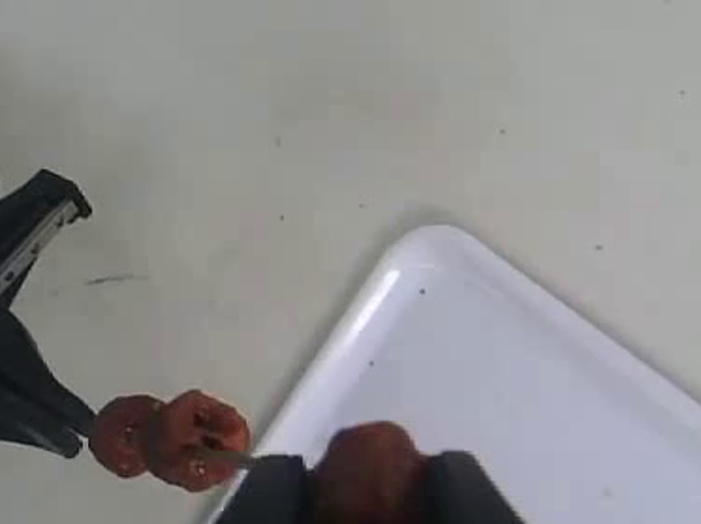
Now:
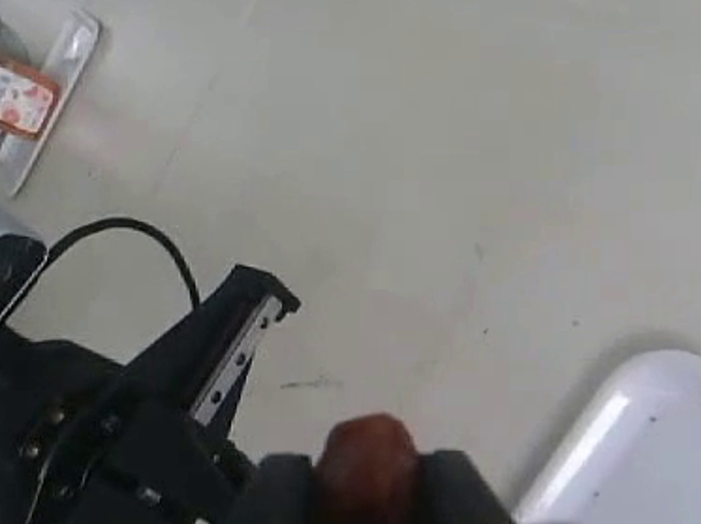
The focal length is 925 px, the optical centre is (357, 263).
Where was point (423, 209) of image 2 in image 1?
[225, 97]
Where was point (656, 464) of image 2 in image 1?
[422, 331]
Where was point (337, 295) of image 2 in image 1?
[141, 187]
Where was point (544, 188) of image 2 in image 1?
[335, 74]
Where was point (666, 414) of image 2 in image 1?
[432, 284]
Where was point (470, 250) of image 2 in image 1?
[267, 137]
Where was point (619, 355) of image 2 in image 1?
[395, 233]
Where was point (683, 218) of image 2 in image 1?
[456, 100]
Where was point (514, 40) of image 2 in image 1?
out of view
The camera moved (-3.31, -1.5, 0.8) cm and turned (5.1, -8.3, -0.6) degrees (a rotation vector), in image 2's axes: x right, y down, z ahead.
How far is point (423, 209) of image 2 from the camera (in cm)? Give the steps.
Match in image 1: (225, 97)
Lens distortion: small
Without the rotation = (225, 97) rotated by (-5.1, 8.3, 0.6) degrees = (362, 182)
Parallax in x = 362 - 423 = -61 px
Pixels from centre = 362 - 357 = 5 px
Depth = (focal length · move right - pixels from centre · move ahead) / parallax = (925 · (-3.31) - 5 · 0.8) / (-61) = (-3061.75 - 4) / (-61) = -3065.75 / (-61) = 50.3 cm
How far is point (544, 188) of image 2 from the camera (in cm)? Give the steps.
Match in image 1: (335, 74)
Lens distortion: small
Without the rotation = (335, 74) rotated by (-5.1, 8.3, 0.6) degrees = (471, 158)
Parallax in x = 471 - 544 = -73 px
Pixels from centre = 471 - 357 = 114 px
Depth = (focal length · move right - pixels from centre · move ahead) / parallax = (925 · (-3.31) - 114 · 0.8) / (-73) = (-3061.75 - 91.2) / (-73) = -3152.95 / (-73) = 43.2 cm
